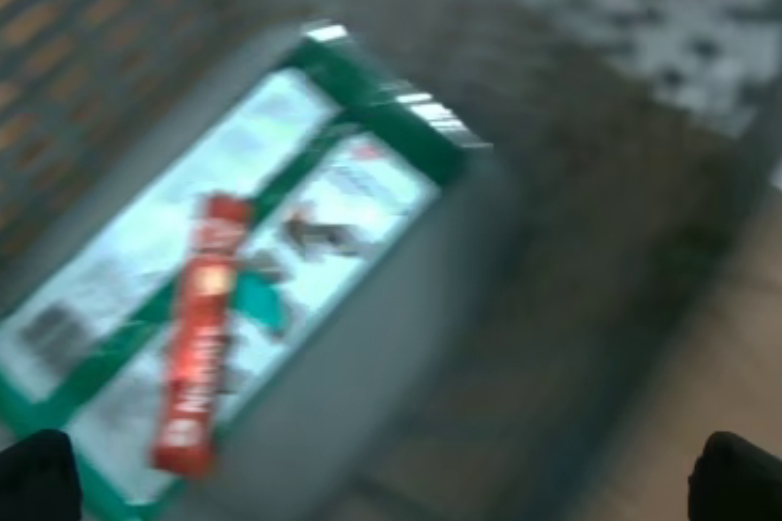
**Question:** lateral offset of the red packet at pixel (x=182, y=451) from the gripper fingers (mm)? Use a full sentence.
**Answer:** The lateral move that lines the hand up with the red packet at pixel (x=182, y=451) is 104 mm left.

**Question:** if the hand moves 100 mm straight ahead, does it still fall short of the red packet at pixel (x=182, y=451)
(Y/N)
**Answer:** Y.

